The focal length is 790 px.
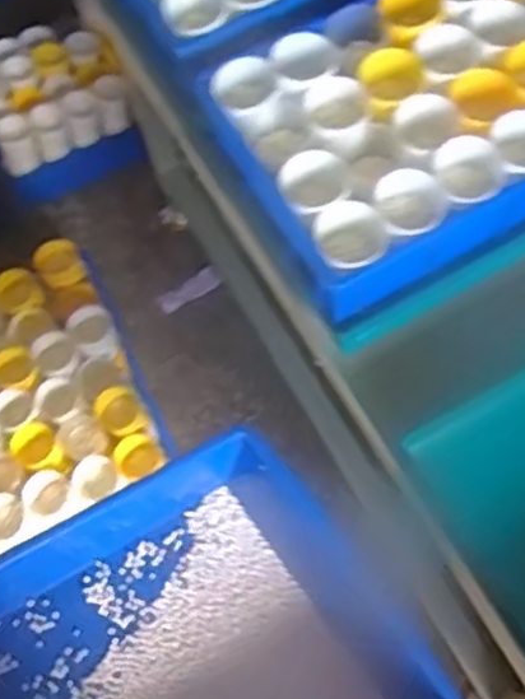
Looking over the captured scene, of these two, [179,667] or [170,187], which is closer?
[179,667]

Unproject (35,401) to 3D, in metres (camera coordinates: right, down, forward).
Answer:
(-0.314, 0.073, 1.113)

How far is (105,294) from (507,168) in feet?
2.36

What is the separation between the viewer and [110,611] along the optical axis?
62.7 cm

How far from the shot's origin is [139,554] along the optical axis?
25.81 inches

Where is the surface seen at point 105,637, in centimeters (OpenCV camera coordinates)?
(-12.2, 22.4, 61.5)

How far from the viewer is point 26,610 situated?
2.005 feet

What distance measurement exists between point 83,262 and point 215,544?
0.66 m

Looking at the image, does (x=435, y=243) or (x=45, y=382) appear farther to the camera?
(x=45, y=382)

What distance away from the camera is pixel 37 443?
1121 millimetres

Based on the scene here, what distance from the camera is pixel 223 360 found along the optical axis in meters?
1.42

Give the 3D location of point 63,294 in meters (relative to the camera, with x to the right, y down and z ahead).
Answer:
(-0.295, -0.080, 1.197)

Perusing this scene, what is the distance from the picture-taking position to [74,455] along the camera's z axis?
1.11 meters

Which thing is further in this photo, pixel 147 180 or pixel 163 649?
pixel 147 180

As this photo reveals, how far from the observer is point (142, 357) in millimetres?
1428

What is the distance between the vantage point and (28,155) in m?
1.45

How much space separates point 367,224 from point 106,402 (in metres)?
0.53

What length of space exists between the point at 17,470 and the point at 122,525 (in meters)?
0.52

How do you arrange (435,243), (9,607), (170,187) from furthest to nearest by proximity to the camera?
(170,187) > (435,243) > (9,607)

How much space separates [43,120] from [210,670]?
1094 millimetres

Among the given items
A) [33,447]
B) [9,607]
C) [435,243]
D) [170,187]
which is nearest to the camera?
[9,607]

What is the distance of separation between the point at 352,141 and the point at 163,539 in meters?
0.40

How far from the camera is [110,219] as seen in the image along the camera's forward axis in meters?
1.53
